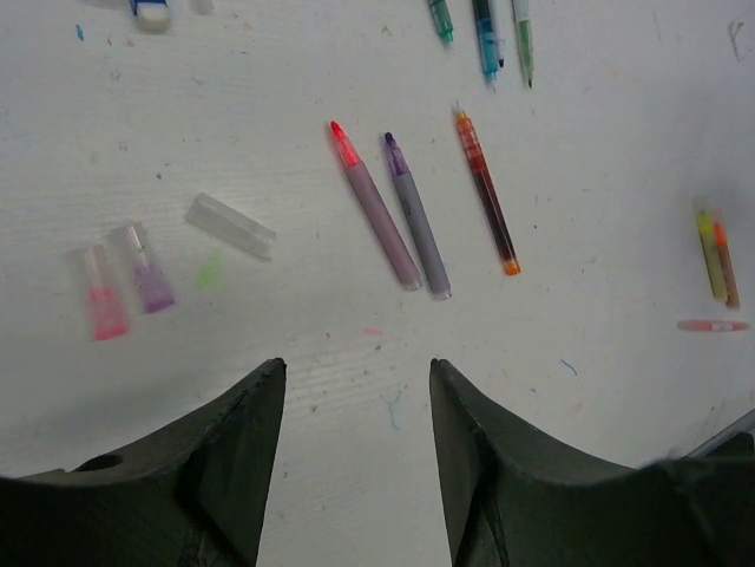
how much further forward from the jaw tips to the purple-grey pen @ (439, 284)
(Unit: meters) Roughly 0.109 meters ahead of the tips.
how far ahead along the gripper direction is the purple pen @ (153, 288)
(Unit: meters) 0.056 meters.
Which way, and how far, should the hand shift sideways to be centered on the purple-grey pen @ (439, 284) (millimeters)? Best guess: 42 millimeters to the right.
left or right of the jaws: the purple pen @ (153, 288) I'd say left.
